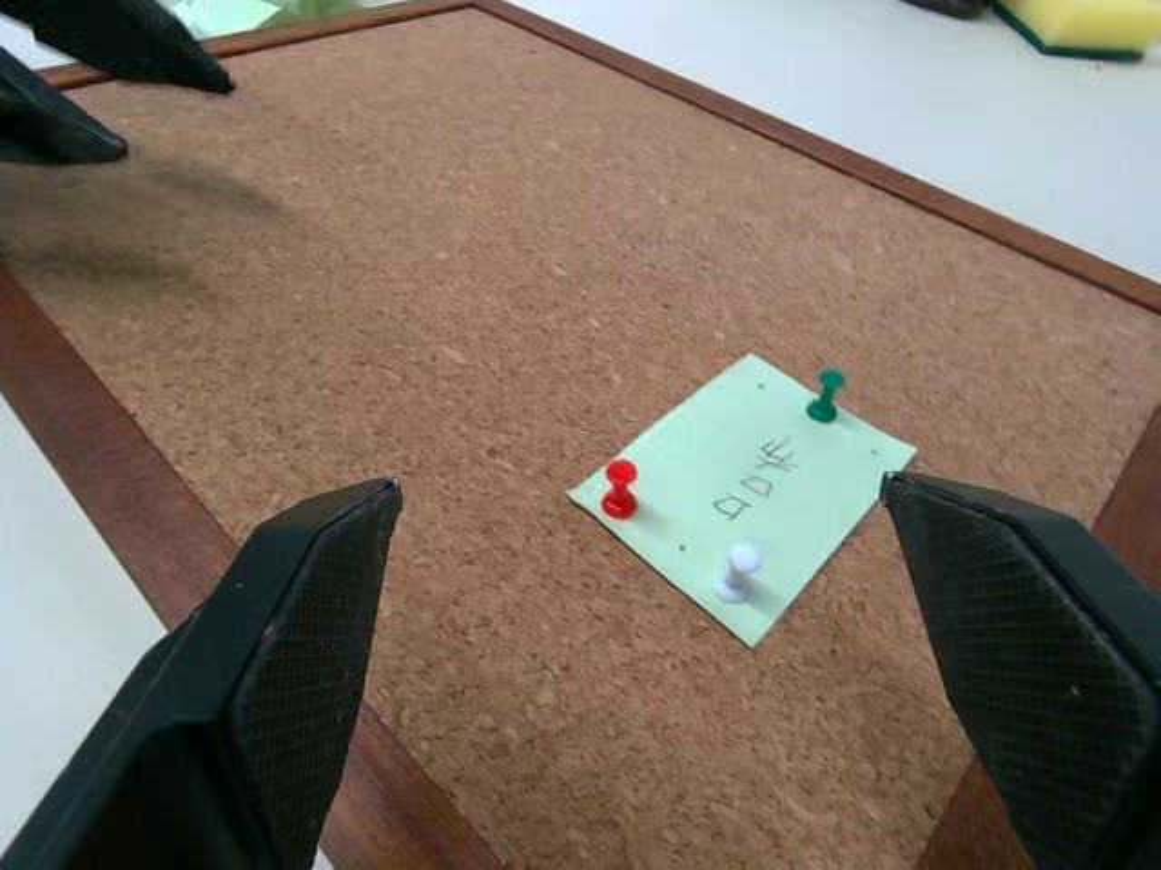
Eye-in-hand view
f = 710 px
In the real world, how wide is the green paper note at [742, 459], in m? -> around 0.050 m
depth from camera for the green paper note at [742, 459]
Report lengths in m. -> around 0.172 m
